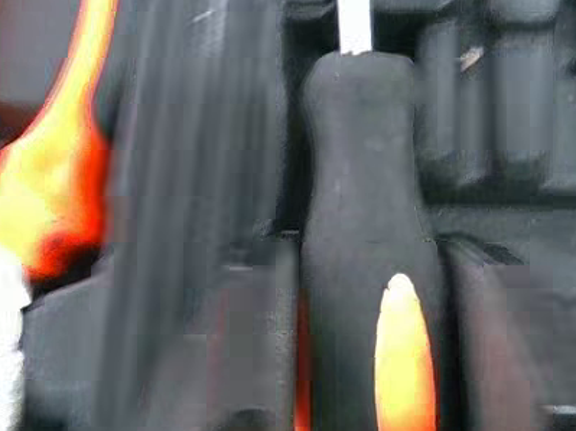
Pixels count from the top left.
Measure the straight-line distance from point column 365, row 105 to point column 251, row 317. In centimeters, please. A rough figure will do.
4
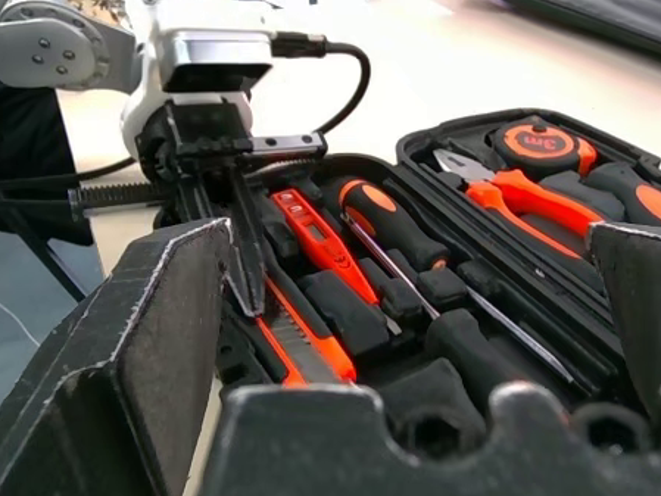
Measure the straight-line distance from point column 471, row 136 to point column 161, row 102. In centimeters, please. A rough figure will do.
21
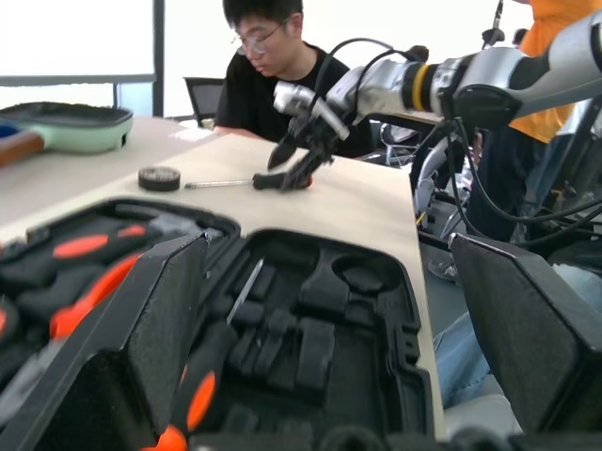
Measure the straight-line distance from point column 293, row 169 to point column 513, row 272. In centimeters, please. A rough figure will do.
46
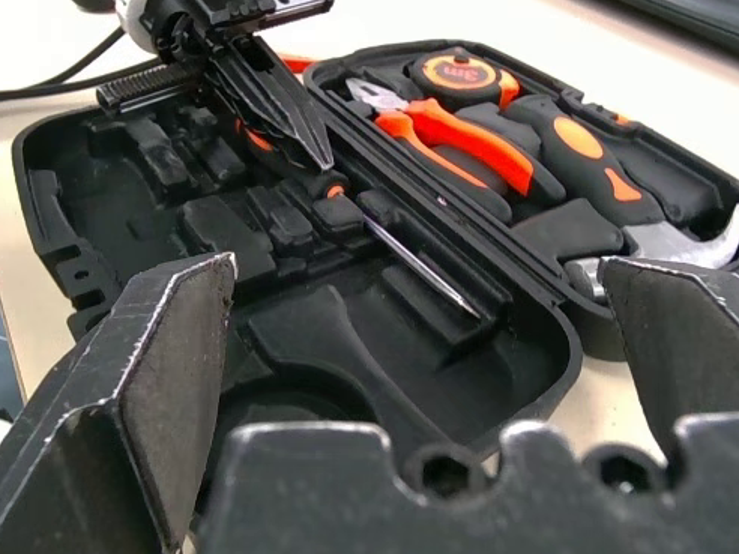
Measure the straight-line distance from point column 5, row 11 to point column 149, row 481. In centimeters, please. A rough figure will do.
52
